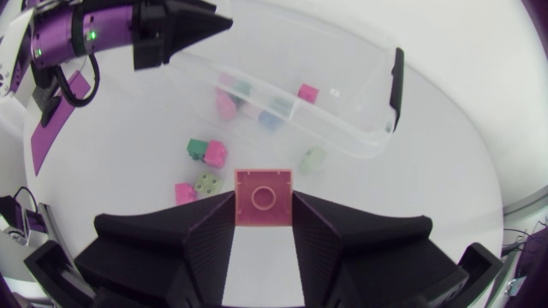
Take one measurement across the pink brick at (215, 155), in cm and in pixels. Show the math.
Actual size ≈ 3.7 cm
Opposite edges: (212, 166), (220, 142)
Apparent size = sqrt((220 - 212)^2 + (166 - 142)^2) = 25 px
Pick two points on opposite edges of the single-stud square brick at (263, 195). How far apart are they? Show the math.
Actual size ≈ 3.0 cm
Opposite edges: (263, 169), (263, 226)
Apparent size = 226 - 169 = 57 px
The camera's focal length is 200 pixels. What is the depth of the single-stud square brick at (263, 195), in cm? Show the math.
Distance from the camera = focal length * actual size / apparent size = 200 * 3.0 / 57 = 10.5 cm
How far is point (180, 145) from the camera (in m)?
0.30
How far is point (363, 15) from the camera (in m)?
0.40
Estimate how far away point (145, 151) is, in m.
0.30
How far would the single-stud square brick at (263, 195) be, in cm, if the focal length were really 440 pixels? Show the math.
Distance from the camera = focal length * actual size / apparent size = 440 * 3.0 / 57 = 23.2 cm
